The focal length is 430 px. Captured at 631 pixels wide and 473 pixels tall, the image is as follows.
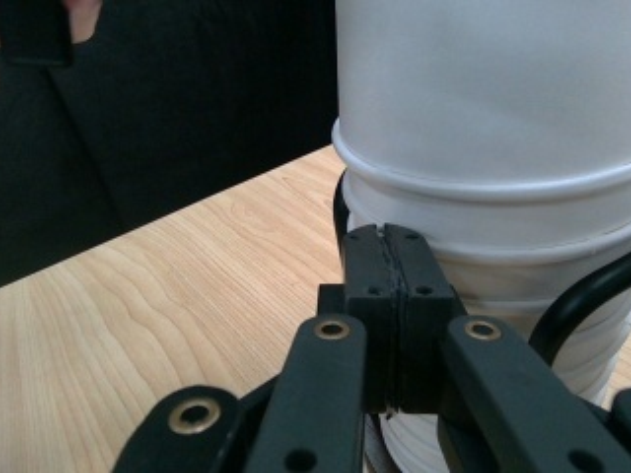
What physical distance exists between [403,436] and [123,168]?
1.094m

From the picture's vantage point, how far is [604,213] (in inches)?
2.81

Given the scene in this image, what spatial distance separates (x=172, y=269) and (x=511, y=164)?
31.3 cm

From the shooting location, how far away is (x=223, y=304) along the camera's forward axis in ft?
0.985

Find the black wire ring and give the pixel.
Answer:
[618, 286]

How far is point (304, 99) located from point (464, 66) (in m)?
1.300

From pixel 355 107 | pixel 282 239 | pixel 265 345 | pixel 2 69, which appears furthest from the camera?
pixel 2 69

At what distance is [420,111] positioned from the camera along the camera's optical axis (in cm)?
7.3

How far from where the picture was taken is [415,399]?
2.99 inches

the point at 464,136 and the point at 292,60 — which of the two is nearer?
the point at 464,136

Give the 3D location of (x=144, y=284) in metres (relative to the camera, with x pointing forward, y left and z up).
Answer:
(0.335, 0.129, -0.037)

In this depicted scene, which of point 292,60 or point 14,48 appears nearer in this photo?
point 14,48

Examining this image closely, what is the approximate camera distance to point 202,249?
363 millimetres

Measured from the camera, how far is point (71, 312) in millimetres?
322

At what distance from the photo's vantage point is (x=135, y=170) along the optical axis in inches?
43.95

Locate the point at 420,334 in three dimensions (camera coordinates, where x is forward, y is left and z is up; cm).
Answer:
(7.1, -1.8, -1.6)

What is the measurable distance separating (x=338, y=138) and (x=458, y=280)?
4.2 cm

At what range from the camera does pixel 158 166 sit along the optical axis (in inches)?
44.94
